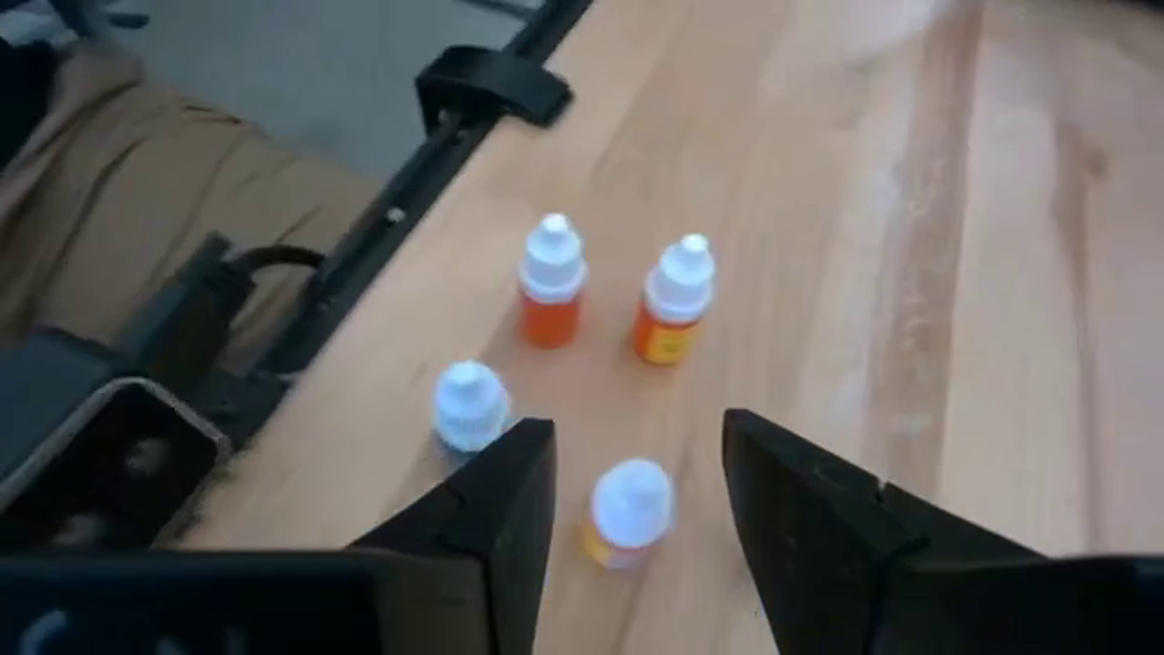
Going from the white-capped dropper bottle at pixel (470, 397) to the small orange bottle at pixel (551, 273), what are the camera-frame left/right, up/down and forward/back distances? Measure in centimeters. -> right: 1.7, up: 3.0 and forward: 2.7
Is the width of the small orange bottle at pixel (551, 273) too great for fingers that open to 4 cm? True or false? -> false
